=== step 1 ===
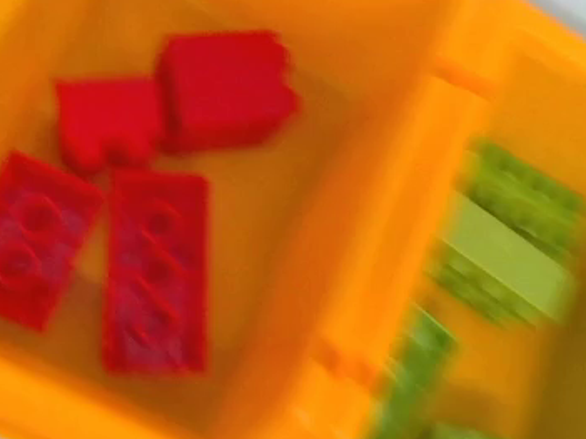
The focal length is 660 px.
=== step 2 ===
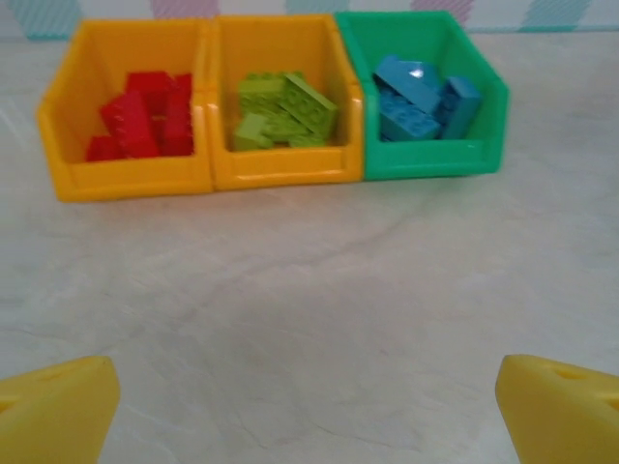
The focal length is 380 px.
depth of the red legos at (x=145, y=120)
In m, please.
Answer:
0.304
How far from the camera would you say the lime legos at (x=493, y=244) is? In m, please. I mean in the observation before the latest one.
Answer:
0.236
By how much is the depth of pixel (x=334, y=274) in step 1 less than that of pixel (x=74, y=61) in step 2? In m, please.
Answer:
0.144
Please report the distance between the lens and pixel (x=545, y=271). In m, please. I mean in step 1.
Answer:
0.241
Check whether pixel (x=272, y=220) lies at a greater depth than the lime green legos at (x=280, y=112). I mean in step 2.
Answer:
No
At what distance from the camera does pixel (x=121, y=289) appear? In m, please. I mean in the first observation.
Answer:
0.201
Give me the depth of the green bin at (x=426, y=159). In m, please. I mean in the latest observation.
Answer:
0.314
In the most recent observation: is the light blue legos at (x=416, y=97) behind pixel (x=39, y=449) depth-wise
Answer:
Yes
